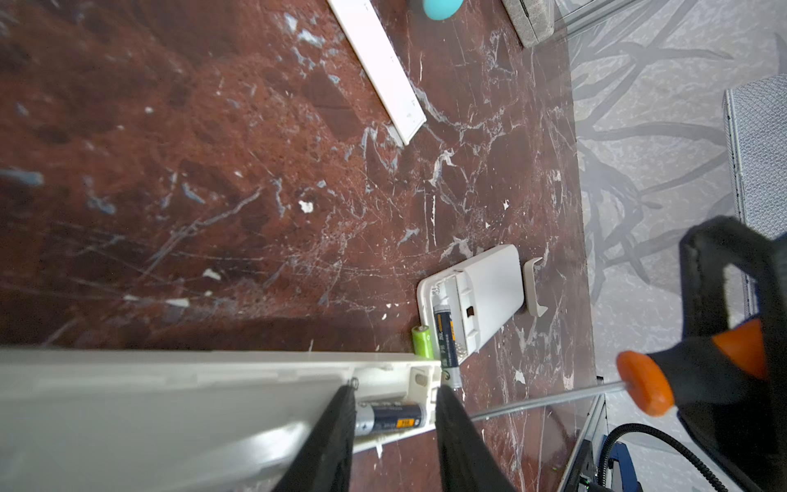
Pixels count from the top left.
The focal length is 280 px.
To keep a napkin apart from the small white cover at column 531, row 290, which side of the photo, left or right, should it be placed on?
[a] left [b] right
a
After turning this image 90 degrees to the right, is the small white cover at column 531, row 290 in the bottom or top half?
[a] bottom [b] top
a
